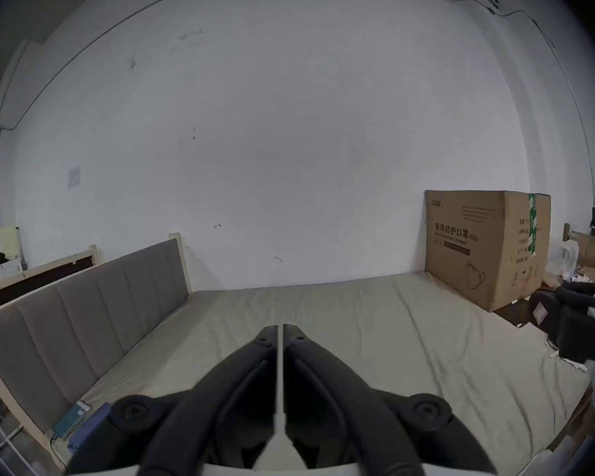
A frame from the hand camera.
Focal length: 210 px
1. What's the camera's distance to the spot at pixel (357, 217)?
1136 mm
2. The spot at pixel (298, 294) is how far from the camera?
1052 mm
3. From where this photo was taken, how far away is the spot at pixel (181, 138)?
1030 mm
